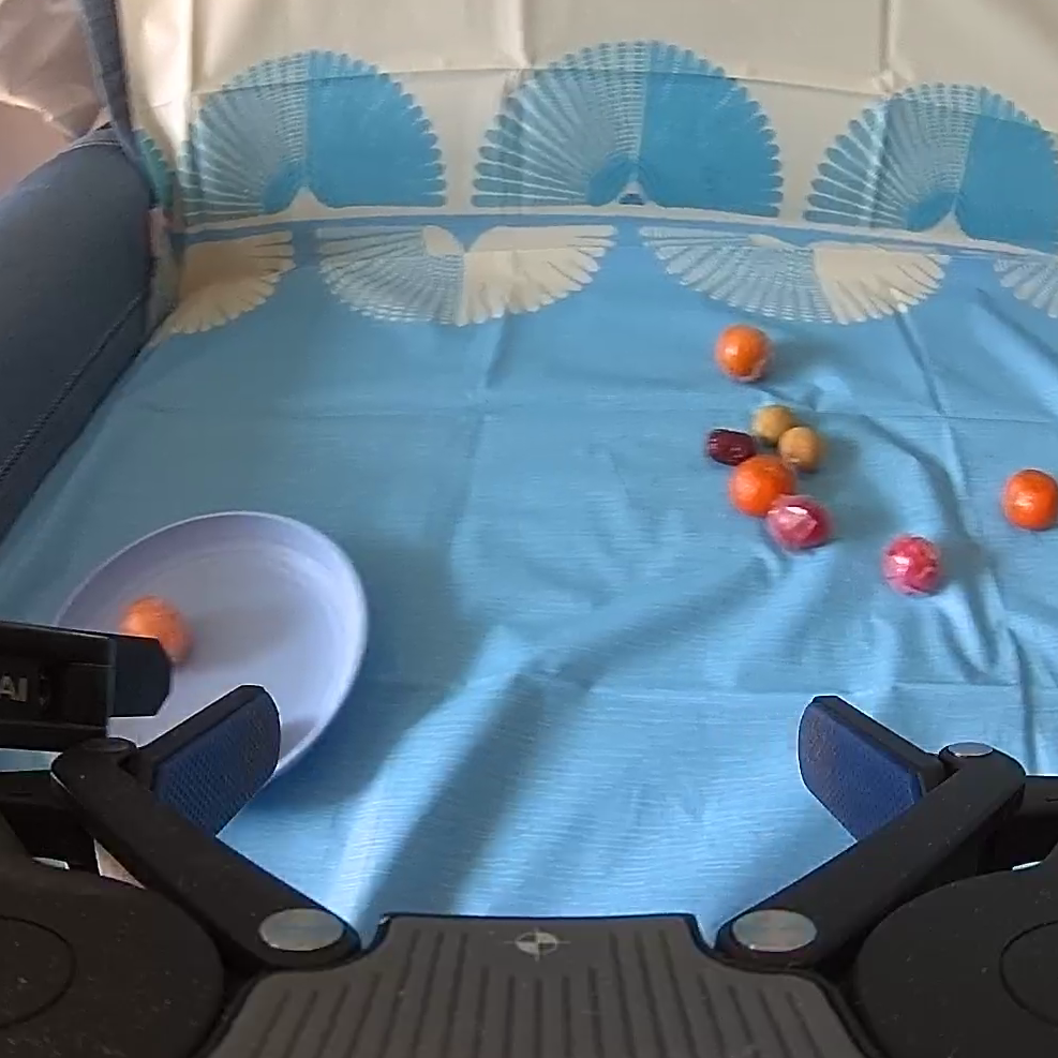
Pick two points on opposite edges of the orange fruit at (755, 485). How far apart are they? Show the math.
True size ≈ 3.8 cm
Endpoints: (733, 504), (784, 463)
Size in the image = √((784 − 733)² + (504 − 463)²) = 65 px
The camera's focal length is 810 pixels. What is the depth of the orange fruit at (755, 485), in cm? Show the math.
Distance = focal length × true size / size in the image = 810 × 3.8 / 65 = 47.4 cm
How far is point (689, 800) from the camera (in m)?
0.337
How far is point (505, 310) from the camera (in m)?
0.631
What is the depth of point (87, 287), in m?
0.596
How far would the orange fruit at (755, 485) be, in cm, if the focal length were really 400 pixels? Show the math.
Distance = focal length × true size / size in the image = 400 × 3.8 / 65 = 23.4 cm
